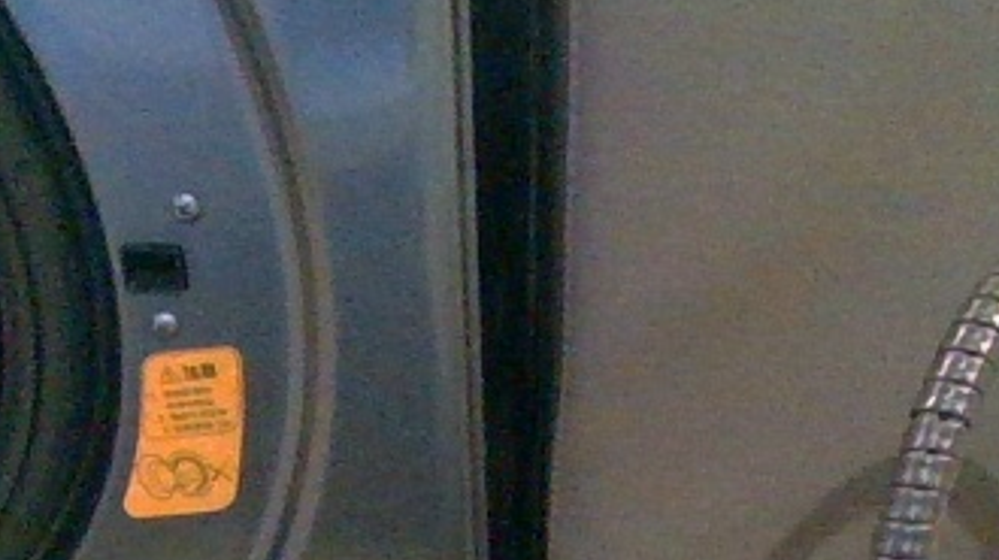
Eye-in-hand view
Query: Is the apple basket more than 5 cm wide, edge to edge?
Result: can't see any apple basket
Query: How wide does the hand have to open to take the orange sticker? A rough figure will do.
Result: around 3 cm
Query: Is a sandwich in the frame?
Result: no
